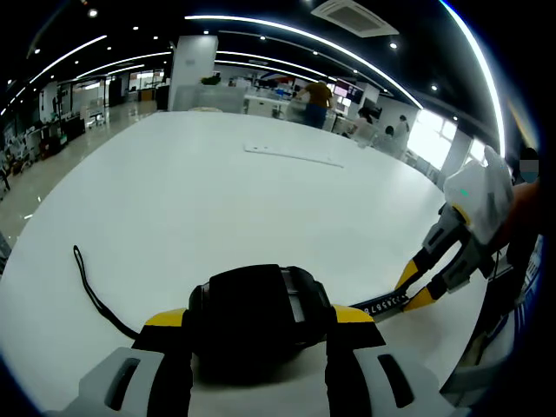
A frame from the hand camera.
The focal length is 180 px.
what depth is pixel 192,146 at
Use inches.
about 15.6 inches

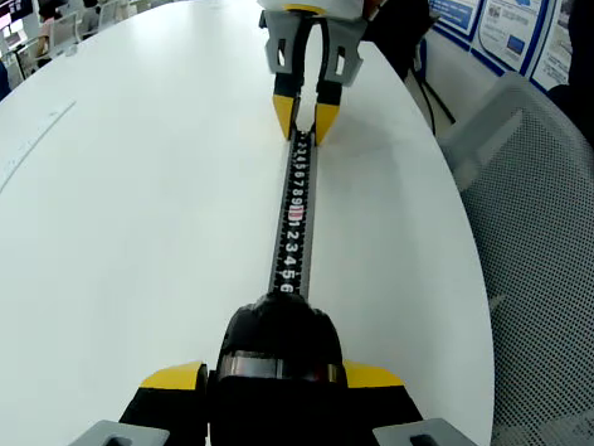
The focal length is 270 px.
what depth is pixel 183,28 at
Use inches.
about 23.9 inches

